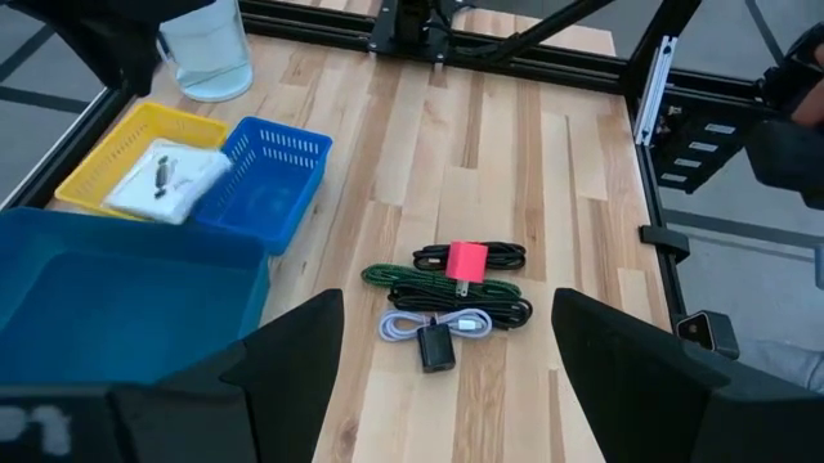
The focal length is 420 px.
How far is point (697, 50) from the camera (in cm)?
235.0
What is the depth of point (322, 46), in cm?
67.6
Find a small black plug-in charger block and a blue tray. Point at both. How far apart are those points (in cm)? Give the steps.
Small black plug-in charger block: at (433, 335), depth: about 40.1 cm
Blue tray: at (133, 295), depth: about 42.2 cm
Gap in the image plane: about 30.7 cm
Depth gap = 42.2 - 40.1 = 2.1 cm
Total distance = sqrt(gap in the image plane^2 + depth gap^2) = sqrt(30.7^2 + 2.1^2) = 30.8 cm
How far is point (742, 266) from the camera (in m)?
1.61
